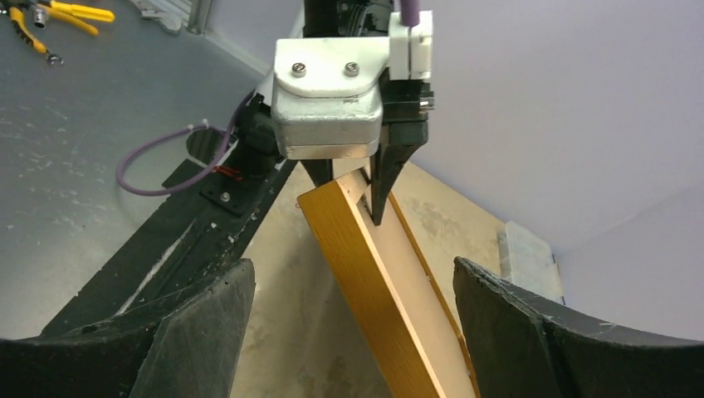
How far do I need to slide sideways to line up with the wooden strip at (399, 310)? Answer in a sentence.
Relative to the jaws, the side-to-side position of the wooden strip at (399, 310) is 2.0 centimetres to the right.
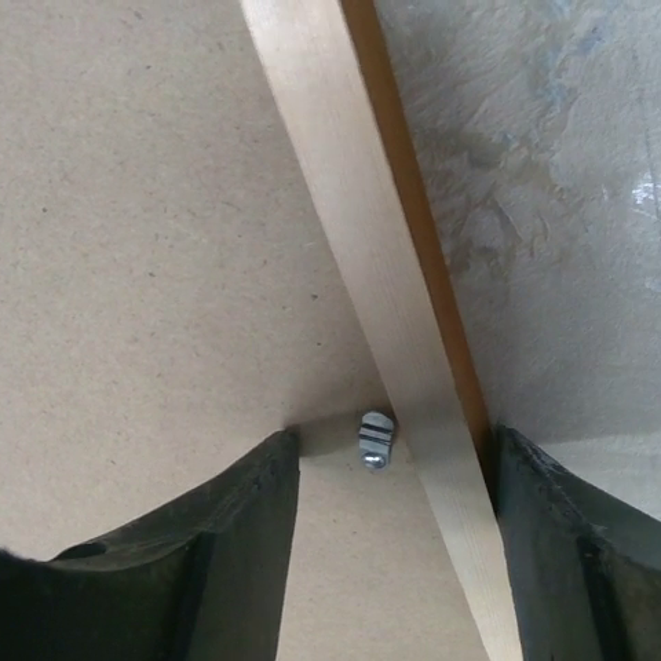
How far do I need to slide sideways to line up with the small metal clip at (376, 430)? Answer in a sentence.
Relative to the jaws, the side-to-side position of the small metal clip at (376, 430) is 0.6 centimetres to the left.
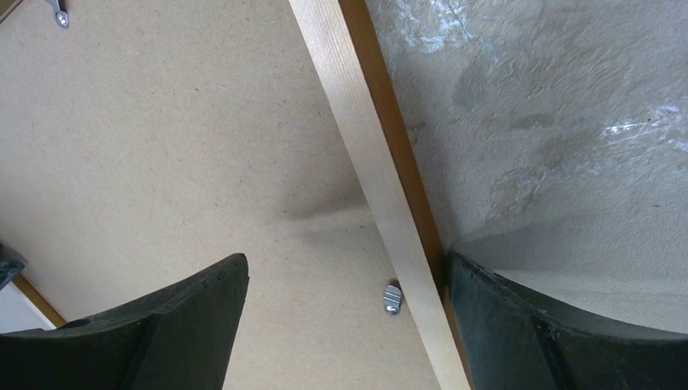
How far do I need to slide sideways to line up with the metal clip at (393, 296)? Answer in a sentence.
Relative to the jaws, the side-to-side position of the metal clip at (393, 296) is 2.2 centimetres to the right.
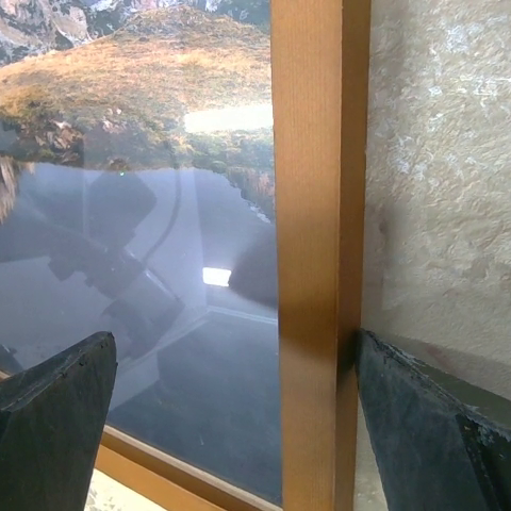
How far do I need to slide sideways to line up with the wooden strip at (318, 27)? Answer in a sentence.
Relative to the jaws, the side-to-side position of the wooden strip at (318, 27) is 2.2 centimetres to the right.
